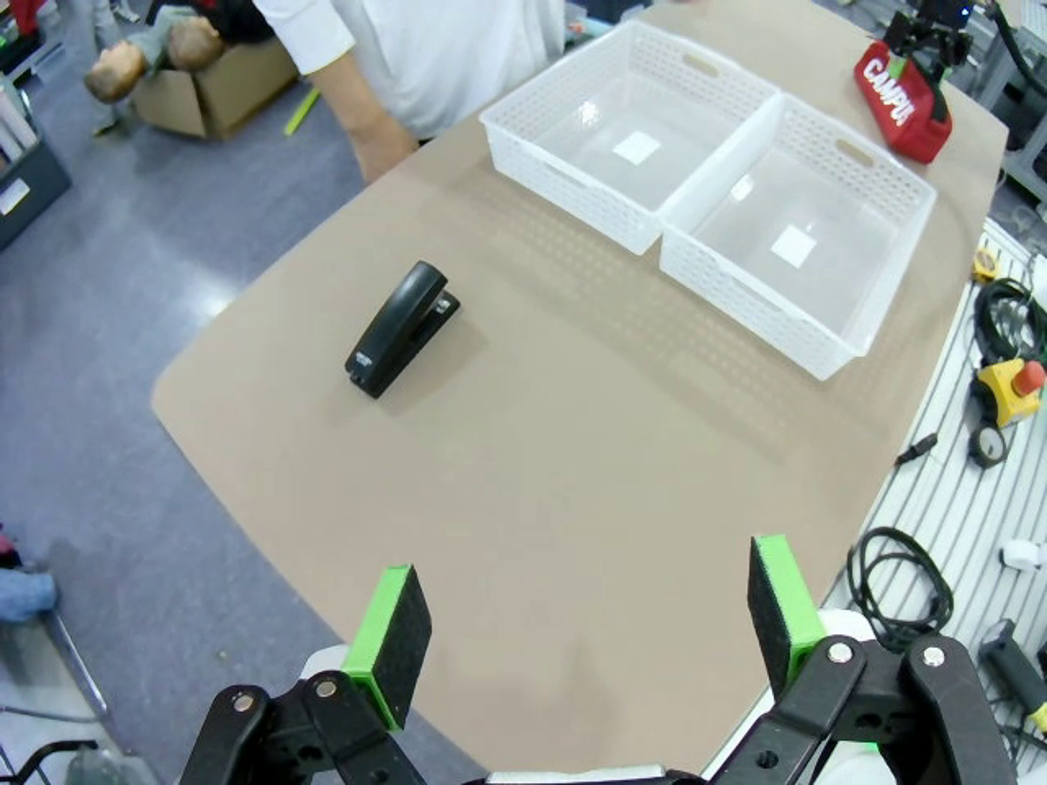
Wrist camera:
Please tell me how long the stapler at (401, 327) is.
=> Estimated 118 mm.
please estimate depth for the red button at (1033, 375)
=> Approximately 555 mm.
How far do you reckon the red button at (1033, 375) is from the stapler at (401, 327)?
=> ~750 mm
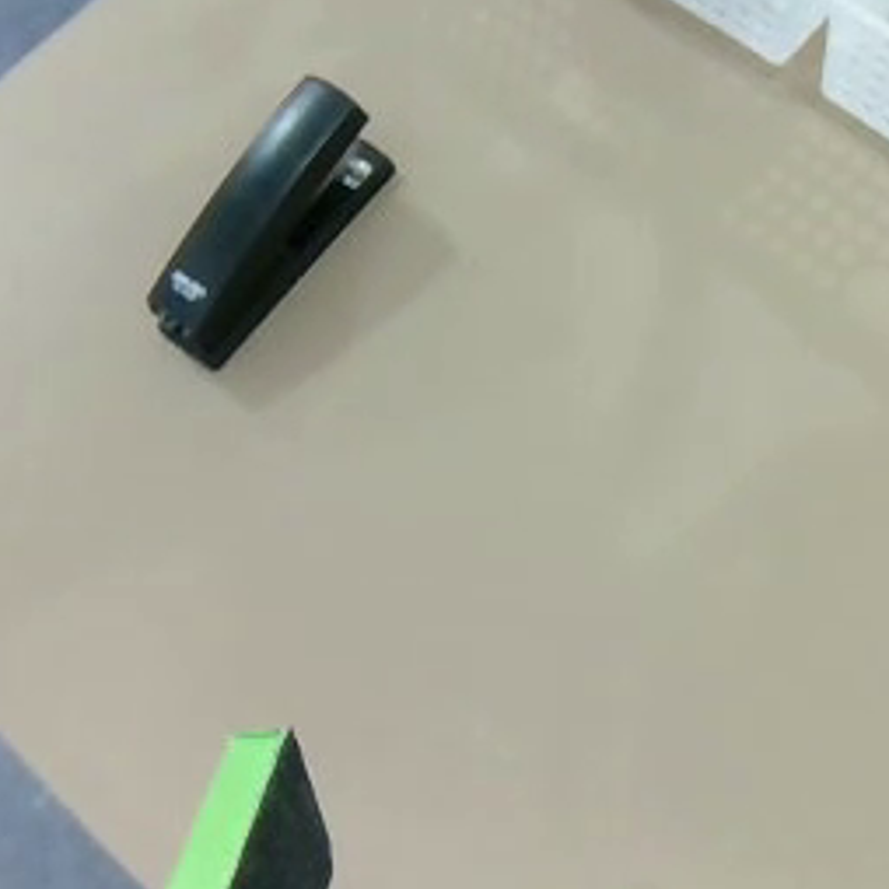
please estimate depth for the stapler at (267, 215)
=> Approximately 481 mm.
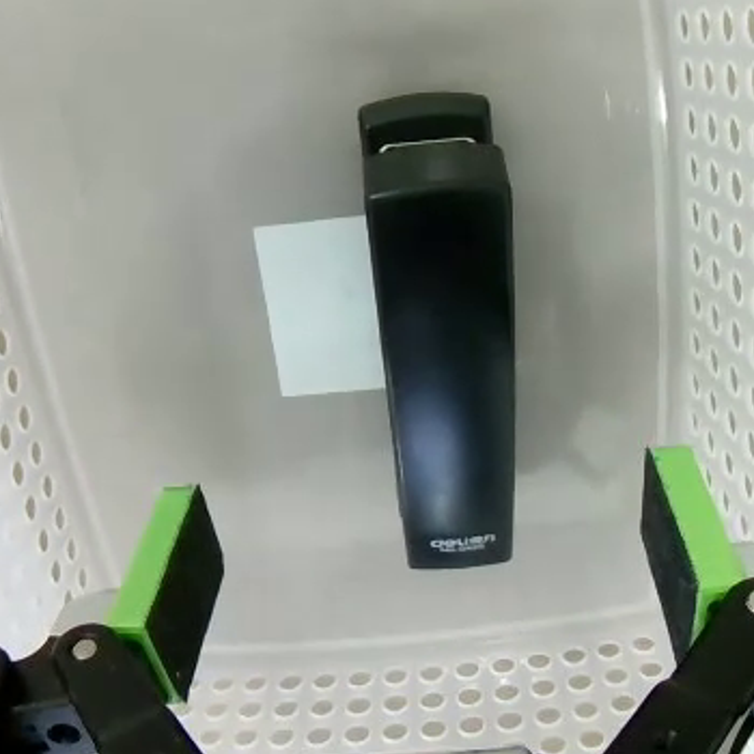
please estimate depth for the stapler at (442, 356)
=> Approximately 162 mm.
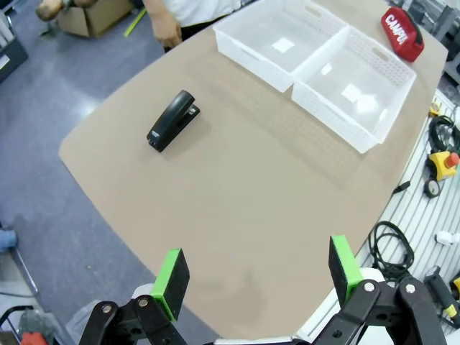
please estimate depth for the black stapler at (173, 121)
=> Approximately 459 mm.
